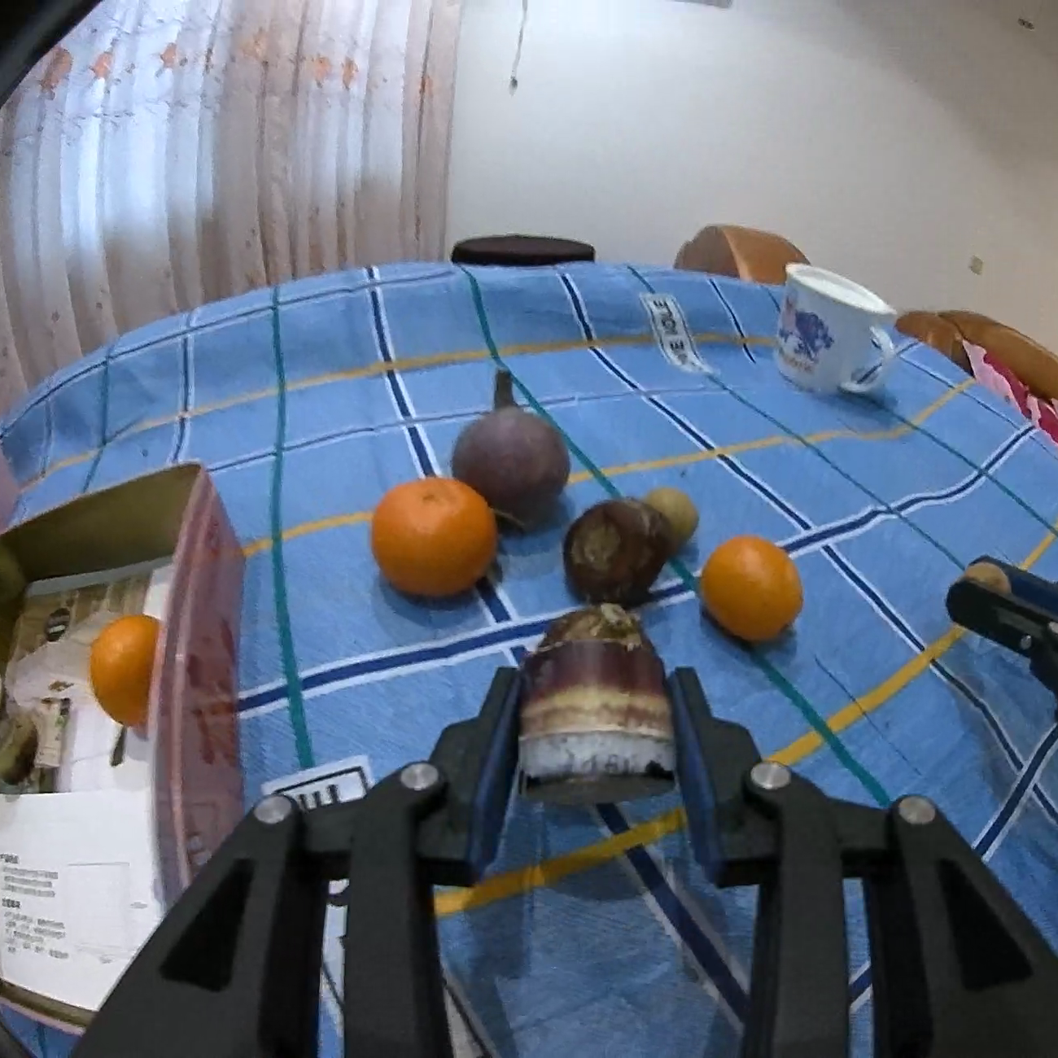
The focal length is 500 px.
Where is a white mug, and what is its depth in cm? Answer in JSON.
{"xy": [833, 339], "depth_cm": 35.4}
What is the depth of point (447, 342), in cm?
32.4
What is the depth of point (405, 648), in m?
0.158
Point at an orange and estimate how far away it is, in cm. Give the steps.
Location: (752, 592)
Opposite edges: (714, 550), (789, 625)
Size in pixels = √((789 - 714)² + (625 - 550)²) = 106 px
True size ≈ 3.8 cm
Distance from the camera = focal length · true size / size in pixels = 500 · 3.8 / 106 = 17.9 cm
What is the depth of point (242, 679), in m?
0.137
